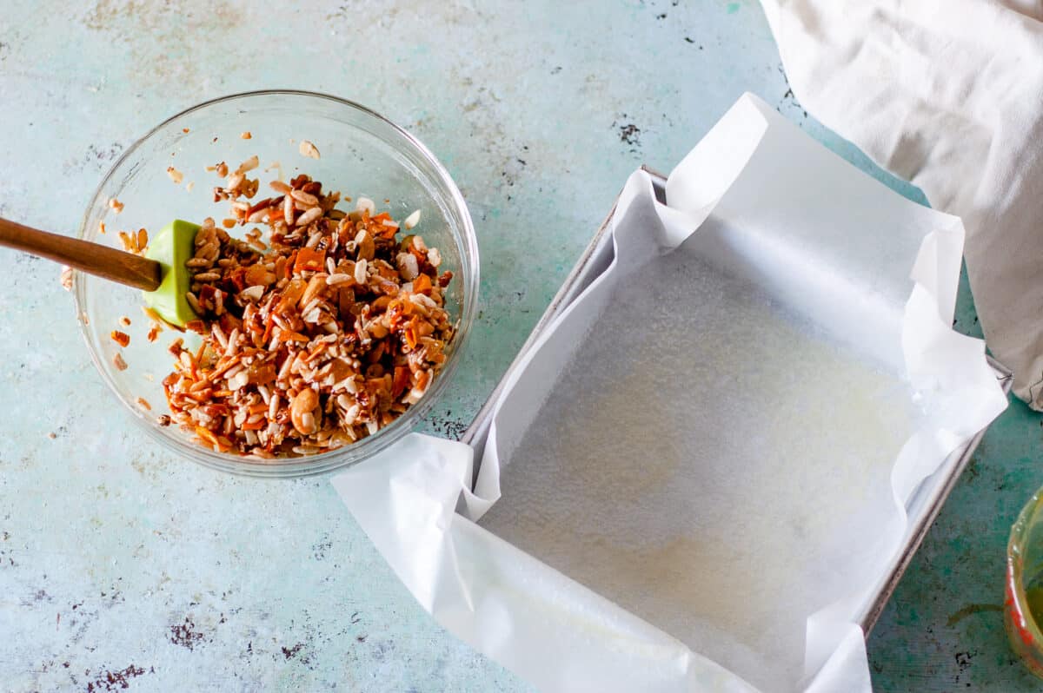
[INFO] the clear glass bowl at (275, 141) width: 199 millimeters.
[INFO] width of the metal baking pan at (916, 504) in scene: 204 millimeters.
[INFO] the nut and seed mixture at (304, 323) real width: 140 millimeters.
[INFO] lens-to-nut and seed mixture at (304, 323) distance: 648 millimeters.
